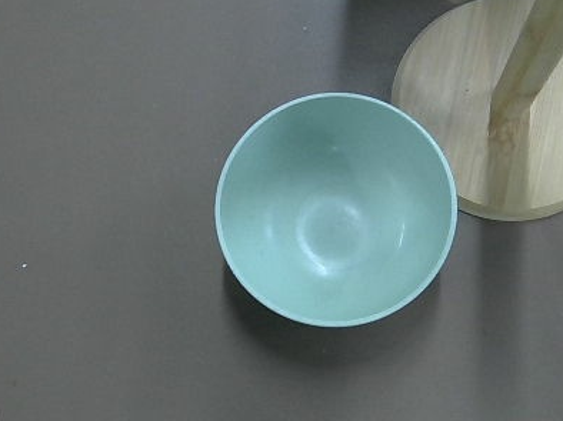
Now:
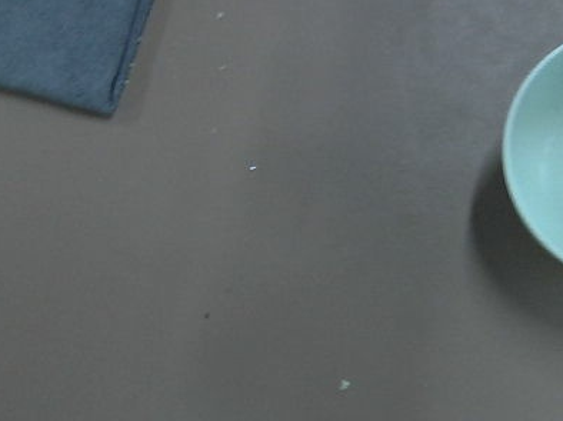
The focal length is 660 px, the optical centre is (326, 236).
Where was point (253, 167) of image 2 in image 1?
[24, 265]
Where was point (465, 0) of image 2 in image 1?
[198, 88]
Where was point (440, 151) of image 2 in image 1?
[191, 225]
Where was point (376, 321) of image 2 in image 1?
[151, 389]
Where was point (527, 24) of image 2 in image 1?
[254, 102]
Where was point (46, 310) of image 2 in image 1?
out of view
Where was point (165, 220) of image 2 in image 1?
out of view
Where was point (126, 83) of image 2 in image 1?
out of view
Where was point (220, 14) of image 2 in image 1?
out of view
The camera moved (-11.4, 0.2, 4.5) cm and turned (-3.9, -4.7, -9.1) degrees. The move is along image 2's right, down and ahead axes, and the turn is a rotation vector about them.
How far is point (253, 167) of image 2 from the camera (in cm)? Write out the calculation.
Match in image 1: (24, 265)
Lens distortion: small
Corrected for the turn = (24, 265) rotated by (3.9, 4.7, 9.1) degrees = (89, 178)
Parallax in x = 89 - 253 = -164 px
Pixels from centre = 89 - 326 = -237 px
Depth = (focal length * move right - pixels from centre * move ahead) / parallax = (660 * (-11.4) - (-237) * 4.5) / (-164) = (-7524 - (-1066.5)) / (-164) = -6457.5 / (-164) = 39.4 cm
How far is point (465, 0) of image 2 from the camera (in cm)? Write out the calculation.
Match in image 1: (198, 88)
Lens distortion: small
Corrected for the turn = (198, 88) rotated by (3.9, 4.7, 9.1) degrees = (280, 28)
Parallax in x = 280 - 465 = -185 px
Pixels from centre = 280 - 326 = -46 px
Depth = (focal length * move right - pixels from centre * move ahead) / parallax = (660 * (-11.4) - (-46) * 4.5) / (-185) = (-7524 - (-207)) / (-185) = -7317 / (-185) = 39.6 cm
